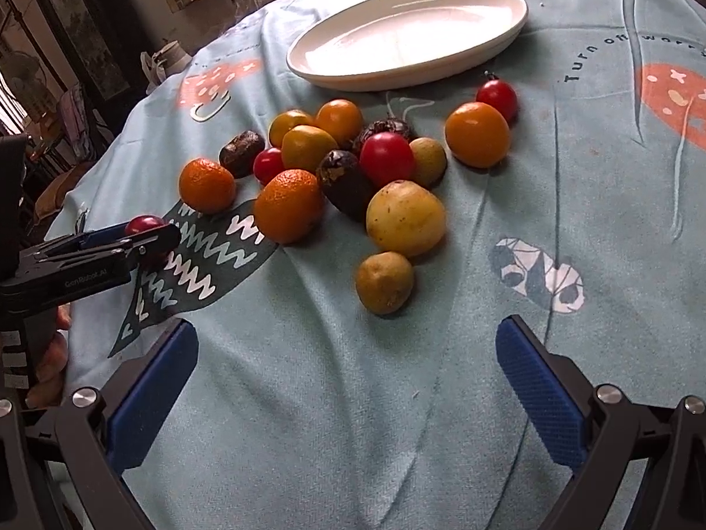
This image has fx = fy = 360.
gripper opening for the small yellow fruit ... 0.027 m
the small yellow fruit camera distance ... 0.152 m
